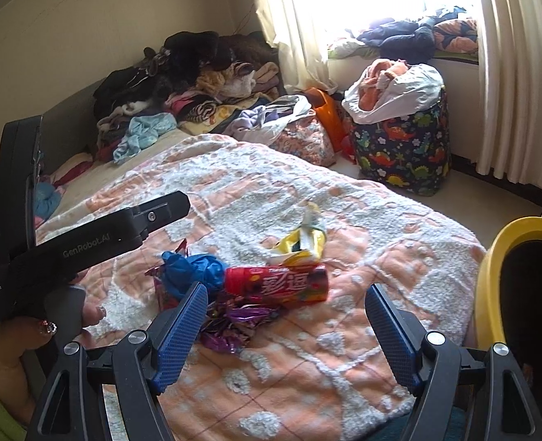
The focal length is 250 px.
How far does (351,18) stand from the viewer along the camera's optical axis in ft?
4.697

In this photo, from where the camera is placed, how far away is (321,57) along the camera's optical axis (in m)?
1.415

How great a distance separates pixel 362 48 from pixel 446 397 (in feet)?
5.741

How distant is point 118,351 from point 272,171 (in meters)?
0.390

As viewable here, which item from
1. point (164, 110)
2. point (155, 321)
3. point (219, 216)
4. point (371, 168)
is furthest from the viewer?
point (164, 110)

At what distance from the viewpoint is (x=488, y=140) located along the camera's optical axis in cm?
77.9

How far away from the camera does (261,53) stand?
5.159 ft

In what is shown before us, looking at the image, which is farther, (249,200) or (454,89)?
(454,89)

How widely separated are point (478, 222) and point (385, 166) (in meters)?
0.538

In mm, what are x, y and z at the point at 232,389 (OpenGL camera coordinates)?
(-35, -140, -173)

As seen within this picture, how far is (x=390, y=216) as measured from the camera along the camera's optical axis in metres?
0.293

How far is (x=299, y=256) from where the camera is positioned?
22.5 centimetres

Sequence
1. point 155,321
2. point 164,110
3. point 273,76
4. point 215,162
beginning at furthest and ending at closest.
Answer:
point 273,76
point 164,110
point 215,162
point 155,321

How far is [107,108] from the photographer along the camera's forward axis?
1.364 metres

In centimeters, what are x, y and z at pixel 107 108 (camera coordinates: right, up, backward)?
(-116.3, 78.0, -136.4)

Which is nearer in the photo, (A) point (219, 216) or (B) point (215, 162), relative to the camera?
(A) point (219, 216)

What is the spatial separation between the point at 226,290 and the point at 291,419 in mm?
125

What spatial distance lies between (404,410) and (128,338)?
21.0 centimetres

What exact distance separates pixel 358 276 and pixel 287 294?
0.235 ft

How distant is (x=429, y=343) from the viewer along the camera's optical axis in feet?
0.212

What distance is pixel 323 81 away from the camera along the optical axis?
1540mm

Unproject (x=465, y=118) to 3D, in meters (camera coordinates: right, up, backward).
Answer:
(0.989, 0.531, -0.917)

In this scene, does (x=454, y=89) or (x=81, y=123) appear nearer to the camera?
(x=454, y=89)
